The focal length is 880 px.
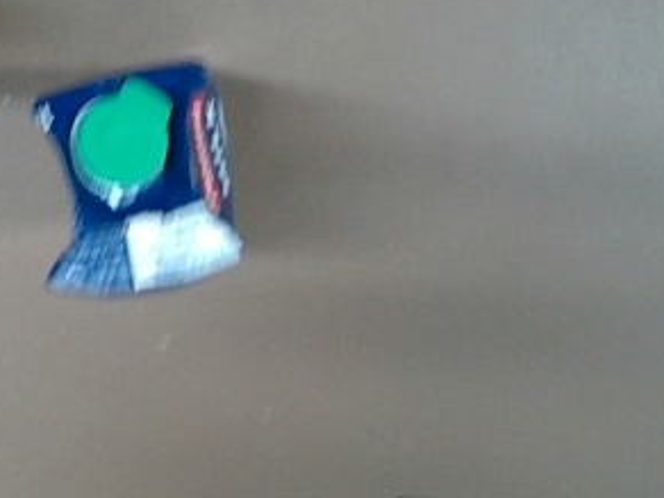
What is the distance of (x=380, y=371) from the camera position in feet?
1.737

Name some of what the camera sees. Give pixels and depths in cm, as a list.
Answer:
- milk (139,180): 28.7 cm

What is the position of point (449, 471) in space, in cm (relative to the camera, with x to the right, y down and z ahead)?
(6.8, 13.3, 54.9)

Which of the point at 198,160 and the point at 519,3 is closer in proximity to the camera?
the point at 198,160

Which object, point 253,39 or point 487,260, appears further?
point 487,260

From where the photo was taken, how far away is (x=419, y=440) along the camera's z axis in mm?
542

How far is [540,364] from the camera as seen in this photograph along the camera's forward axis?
54.6 centimetres

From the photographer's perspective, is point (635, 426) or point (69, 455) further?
point (635, 426)

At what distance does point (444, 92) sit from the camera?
19.86 inches

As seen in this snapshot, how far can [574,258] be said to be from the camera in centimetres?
53.7

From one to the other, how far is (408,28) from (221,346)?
208 millimetres

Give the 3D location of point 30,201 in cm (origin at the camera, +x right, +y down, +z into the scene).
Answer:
(-16.8, -2.7, 47.4)

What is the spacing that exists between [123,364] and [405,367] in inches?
6.48

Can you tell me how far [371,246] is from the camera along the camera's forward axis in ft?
1.687

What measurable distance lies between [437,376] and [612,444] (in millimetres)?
117

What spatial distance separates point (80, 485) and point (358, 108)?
0.273 metres

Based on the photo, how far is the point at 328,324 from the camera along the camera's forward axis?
0.518 m

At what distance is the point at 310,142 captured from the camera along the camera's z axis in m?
0.496
